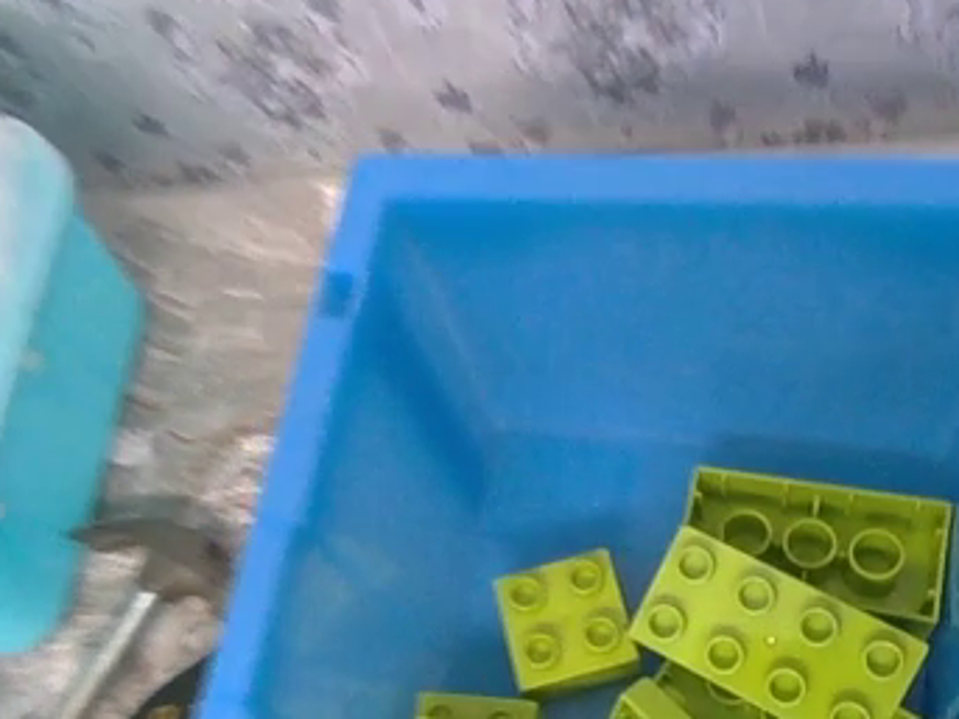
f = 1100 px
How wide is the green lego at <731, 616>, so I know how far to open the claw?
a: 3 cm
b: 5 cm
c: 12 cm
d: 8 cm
a: 3 cm
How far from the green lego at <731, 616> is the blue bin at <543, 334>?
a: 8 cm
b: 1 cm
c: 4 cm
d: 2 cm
a: 8 cm
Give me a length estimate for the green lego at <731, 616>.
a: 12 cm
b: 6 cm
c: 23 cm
b: 6 cm
